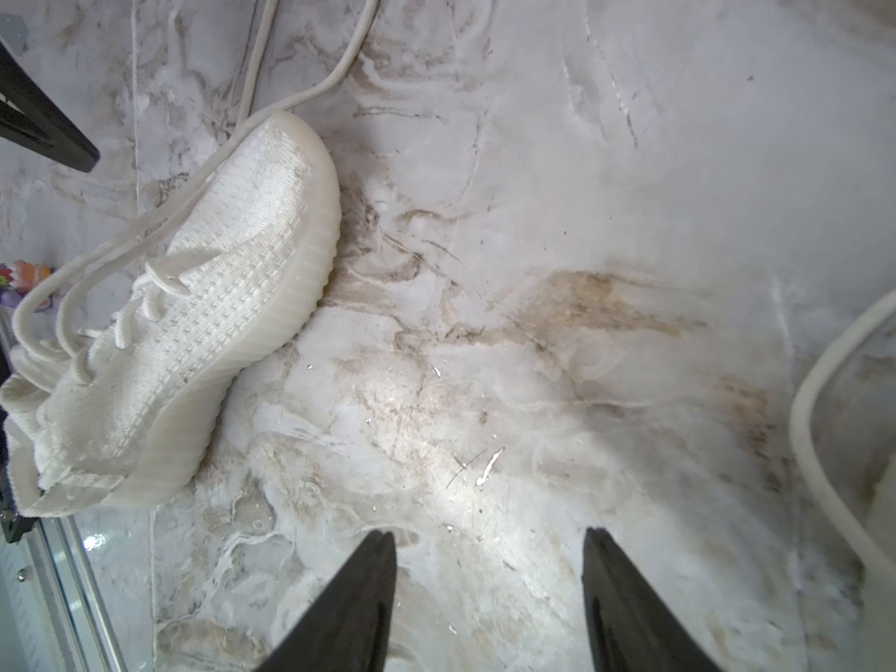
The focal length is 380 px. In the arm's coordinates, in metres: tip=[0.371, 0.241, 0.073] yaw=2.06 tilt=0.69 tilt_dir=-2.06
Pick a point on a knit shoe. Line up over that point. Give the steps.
Knit shoe: pixel (113, 409)
Where the gripper would land: (550, 488)
Error right in the picture ≈ -0.198 m
Error up in the picture ≈ 0.023 m
Picture right, in the arm's axes = (cos(yaw), sin(yaw)) = (cos(2.06), sin(2.06)) = (-0.470, 0.883)
Picture up, in the arm's axes = (-sin(yaw), cos(yaw)) = (-0.883, -0.470)
Move = error right × picture right + error up × picture up = -0.198 × (-0.470, 0.883) + 0.023 × (-0.883, -0.470) = (0.073, -0.186) m
New position = tip + move = (0.371, 0.241) + (0.073, -0.186) = (0.444, 0.055) m
Length of the move = √(0.073² + (-0.186)²) = 0.200 m
Lined up to begin with (within 0.02 m)? 0.200 ≥ 0.02, so no
